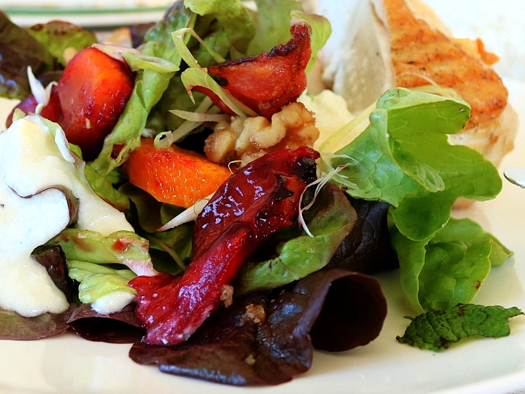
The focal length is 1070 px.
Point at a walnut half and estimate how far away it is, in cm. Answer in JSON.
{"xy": [261, 134], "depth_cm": 31.7}
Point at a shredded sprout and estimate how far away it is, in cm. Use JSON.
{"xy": [187, 214], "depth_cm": 31.5}
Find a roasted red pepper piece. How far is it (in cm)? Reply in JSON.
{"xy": [225, 244], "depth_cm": 28.7}
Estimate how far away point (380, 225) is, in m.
0.311
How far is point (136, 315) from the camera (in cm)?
28.9
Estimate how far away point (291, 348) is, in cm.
26.5
